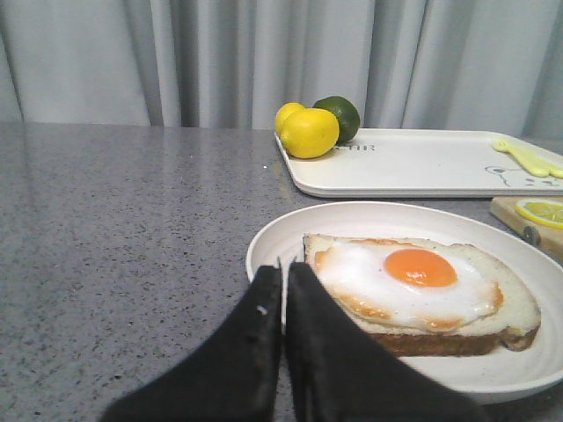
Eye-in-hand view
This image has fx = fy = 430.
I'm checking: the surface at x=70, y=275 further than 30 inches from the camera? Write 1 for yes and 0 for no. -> 0
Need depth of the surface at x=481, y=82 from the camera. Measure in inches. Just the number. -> 30
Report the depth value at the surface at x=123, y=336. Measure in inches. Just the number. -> 9
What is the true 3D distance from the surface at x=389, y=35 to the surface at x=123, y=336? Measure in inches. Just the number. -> 24
